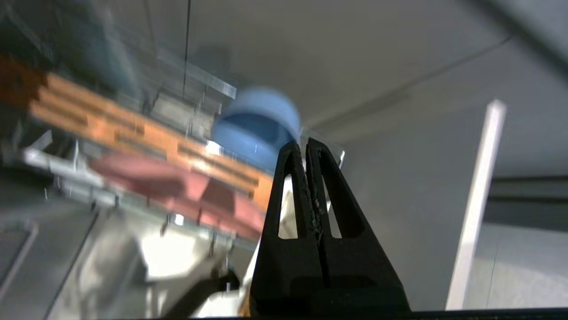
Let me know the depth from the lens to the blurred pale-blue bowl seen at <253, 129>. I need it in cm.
About 40.4 centimeters
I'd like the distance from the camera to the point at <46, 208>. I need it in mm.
About 471 millimeters
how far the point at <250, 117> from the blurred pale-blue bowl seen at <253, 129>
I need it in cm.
About 1.9 centimeters
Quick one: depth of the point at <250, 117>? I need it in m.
About 0.393 meters
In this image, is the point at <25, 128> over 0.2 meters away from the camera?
Yes
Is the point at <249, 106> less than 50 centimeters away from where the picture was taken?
Yes
